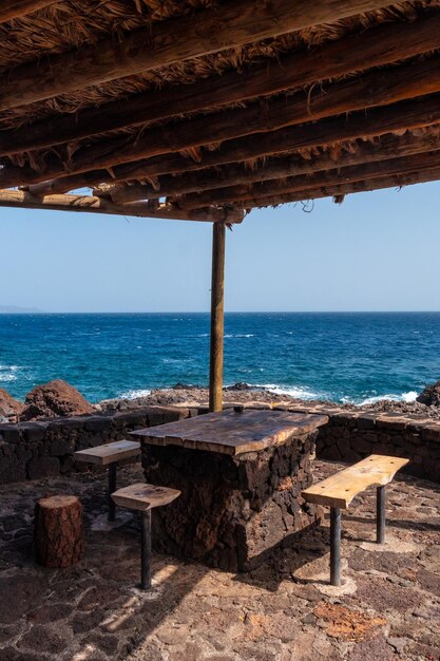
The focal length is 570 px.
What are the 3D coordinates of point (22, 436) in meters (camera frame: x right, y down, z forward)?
(-2.18, 1.17, 6.30)

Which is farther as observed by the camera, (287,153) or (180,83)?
(287,153)

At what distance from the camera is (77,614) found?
3508mm

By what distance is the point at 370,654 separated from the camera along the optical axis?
311 centimetres

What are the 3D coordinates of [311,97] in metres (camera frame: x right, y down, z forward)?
(0.54, -1.37, 3.35)

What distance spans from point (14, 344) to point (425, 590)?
172 feet

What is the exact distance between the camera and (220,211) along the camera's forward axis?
6.66 m

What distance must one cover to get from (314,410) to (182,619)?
4276 millimetres

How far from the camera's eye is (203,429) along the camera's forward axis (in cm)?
459

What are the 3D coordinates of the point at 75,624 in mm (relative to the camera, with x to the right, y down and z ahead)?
(-859, 1746, 3391)

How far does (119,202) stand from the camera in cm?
567

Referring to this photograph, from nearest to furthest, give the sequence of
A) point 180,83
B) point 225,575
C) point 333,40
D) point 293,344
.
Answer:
point 333,40, point 180,83, point 225,575, point 293,344

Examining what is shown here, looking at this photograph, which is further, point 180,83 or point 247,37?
point 180,83

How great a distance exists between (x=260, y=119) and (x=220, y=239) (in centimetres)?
323

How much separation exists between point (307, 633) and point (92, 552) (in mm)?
1848

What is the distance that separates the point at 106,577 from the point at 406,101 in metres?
3.73

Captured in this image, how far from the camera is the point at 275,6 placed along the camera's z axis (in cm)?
232

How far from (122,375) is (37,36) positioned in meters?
31.8

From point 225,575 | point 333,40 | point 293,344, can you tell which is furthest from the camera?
point 293,344

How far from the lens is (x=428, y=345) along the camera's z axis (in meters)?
49.7

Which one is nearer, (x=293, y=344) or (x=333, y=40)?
(x=333, y=40)

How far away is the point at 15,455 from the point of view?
6.21 metres

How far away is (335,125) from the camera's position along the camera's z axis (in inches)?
151
